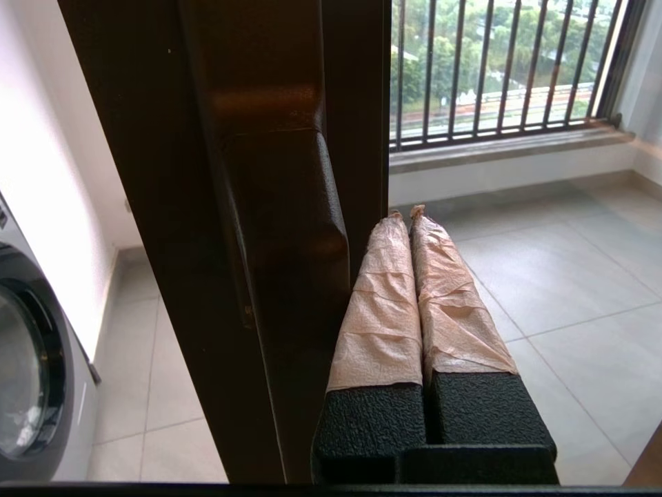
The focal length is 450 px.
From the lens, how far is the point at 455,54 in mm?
2060

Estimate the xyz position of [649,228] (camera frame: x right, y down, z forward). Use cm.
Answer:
(150.5, -9.3, 201.9)

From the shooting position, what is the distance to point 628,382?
1.396 metres

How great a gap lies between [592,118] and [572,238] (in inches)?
32.68

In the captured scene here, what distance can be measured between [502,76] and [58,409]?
7.129ft

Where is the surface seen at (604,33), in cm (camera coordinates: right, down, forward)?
(132.9, -104.6, 210.1)

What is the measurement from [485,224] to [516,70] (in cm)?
76.4

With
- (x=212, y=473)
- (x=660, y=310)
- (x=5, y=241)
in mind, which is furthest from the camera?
(x=660, y=310)

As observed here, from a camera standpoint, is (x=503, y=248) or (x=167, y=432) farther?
(x=503, y=248)

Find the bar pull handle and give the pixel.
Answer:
(291, 228)

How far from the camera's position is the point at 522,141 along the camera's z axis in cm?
228.3

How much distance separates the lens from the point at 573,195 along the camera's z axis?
88.50 inches

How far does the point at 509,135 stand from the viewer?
2.328 meters

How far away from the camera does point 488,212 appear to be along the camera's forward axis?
219.3cm

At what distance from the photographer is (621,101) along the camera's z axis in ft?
7.680

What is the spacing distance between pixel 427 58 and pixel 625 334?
1.430 meters

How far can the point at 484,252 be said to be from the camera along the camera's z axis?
77.78 inches
